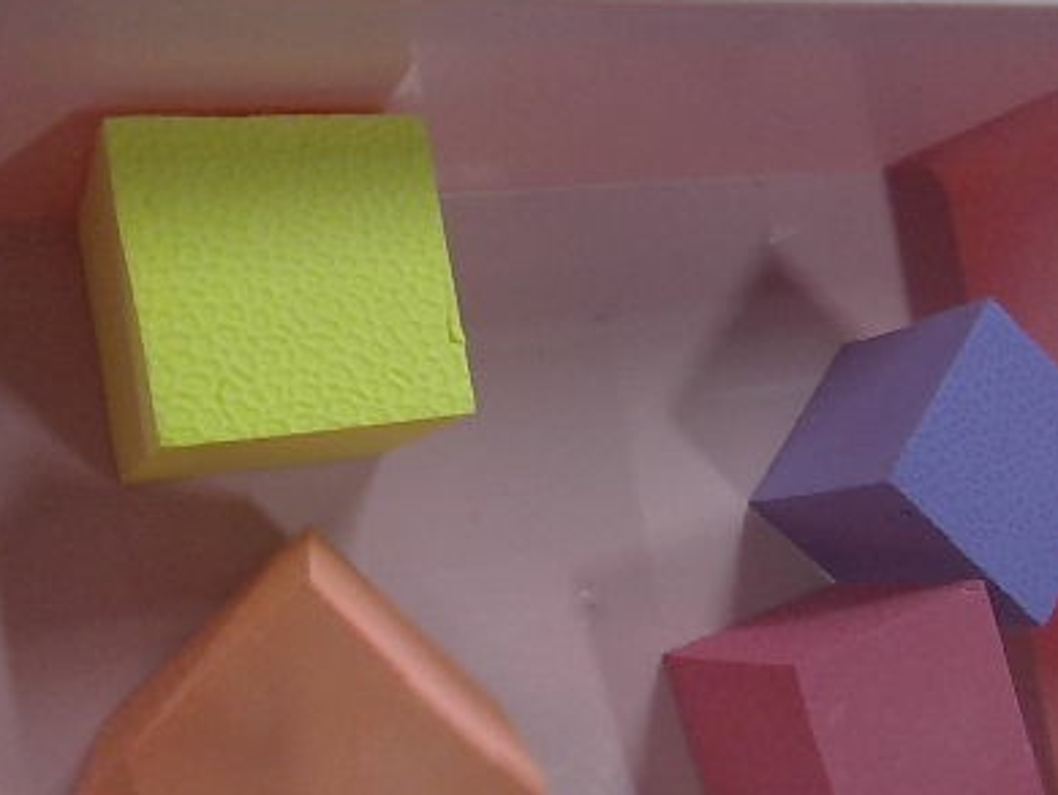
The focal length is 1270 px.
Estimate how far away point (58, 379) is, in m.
0.275
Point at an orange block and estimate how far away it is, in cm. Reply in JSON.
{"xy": [311, 780], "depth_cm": 24.8}
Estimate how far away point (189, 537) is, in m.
0.285
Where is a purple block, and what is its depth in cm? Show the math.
Position in the image: (947, 456)
Edge pixels: (888, 577), (1029, 339)
Size in pixels = sqrt((1029 - 888)**2 + (577 - 339)**2) = 277 px
Real size ~ 7.2 cm
Depth = focal length * real size / size in pixels = 1270 * 7.2 / 277 = 33.0 cm
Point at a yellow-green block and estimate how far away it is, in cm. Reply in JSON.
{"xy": [270, 276], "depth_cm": 23.7}
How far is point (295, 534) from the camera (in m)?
0.295
